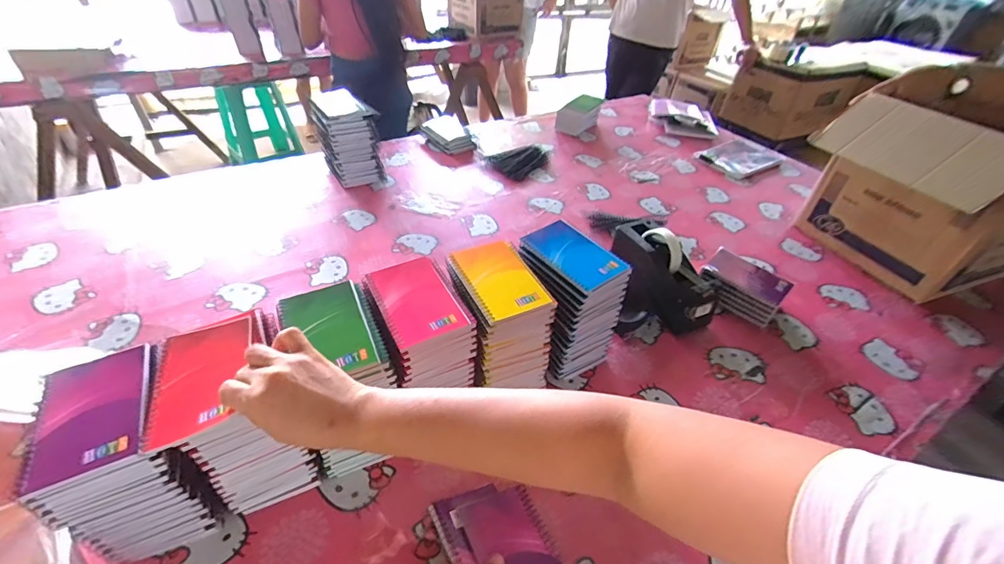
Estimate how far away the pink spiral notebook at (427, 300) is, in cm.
50.3
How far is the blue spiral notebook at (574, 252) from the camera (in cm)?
57.9
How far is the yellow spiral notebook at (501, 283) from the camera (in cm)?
53.7
